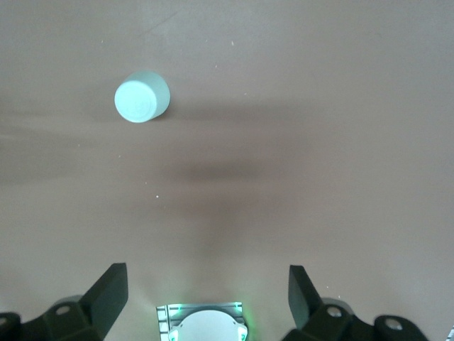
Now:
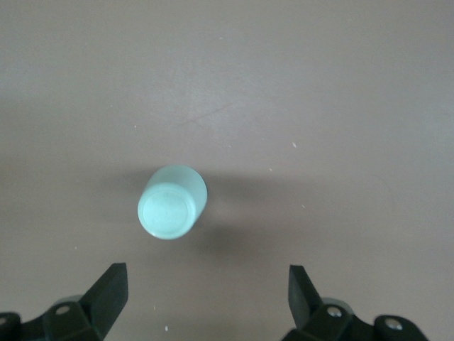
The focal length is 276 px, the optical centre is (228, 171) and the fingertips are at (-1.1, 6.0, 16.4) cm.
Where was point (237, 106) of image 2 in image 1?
[182, 13]
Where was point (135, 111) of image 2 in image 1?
[99, 28]
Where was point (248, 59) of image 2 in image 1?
out of view
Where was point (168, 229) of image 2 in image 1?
[138, 114]
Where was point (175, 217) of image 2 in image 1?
[143, 106]
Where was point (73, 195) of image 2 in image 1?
[66, 105]
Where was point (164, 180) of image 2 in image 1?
[132, 79]
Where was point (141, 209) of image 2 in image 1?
[117, 100]
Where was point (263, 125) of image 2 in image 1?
[205, 29]
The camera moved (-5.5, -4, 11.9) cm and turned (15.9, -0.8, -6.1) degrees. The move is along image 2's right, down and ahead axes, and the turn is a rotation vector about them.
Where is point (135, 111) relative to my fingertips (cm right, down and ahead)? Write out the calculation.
Same point in image 1: (99, 28)
Lens distortion: small
Corrected for the turn = (99, 28) rotated by (-15.9, 0.8, 6.1) degrees = (127, 104)
Parallax in x = 127 − 135 = -8 px, too small to triangulate
Depth ≈ 33.1 cm
Right of the camera = (x − centre x) × depth / focal length = (135 − 228) × 33.1 / 276 = -11.2 cm
Down from the camera = (y − centre y) × depth / focal length = (111 − 171) × 33.1 / 276 = -7.2 cm
Offset = (right, down, depth) − fingertips = (-11.2, -7.2, 33.1) − (-1.1, 6.0, 16.4) = (-10.1, -13.2, 16.7) cm
If I closed now, would that point be between the fingertips? no
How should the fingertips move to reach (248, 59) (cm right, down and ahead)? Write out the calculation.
Same point in image 1: out of view, so can't triangulate
Depth ≈ 32.7 cm
Right of the camera = (x − centre x) × depth / focal length = (248 − 228) × 32.7 / 276 = 2.4 cm
Down from the camera = (y − centre y) × depth / focal length = (59 − 171) × 32.7 / 276 = -13.3 cm
Offset = (right, down, depth) − fingertips = (2.4, -13.3, 32.7) − (-1.1, 6.0, 16.4) = (3.5, -19.3, 16.3) cm
If I closed now, would that point be between the fingertips? no
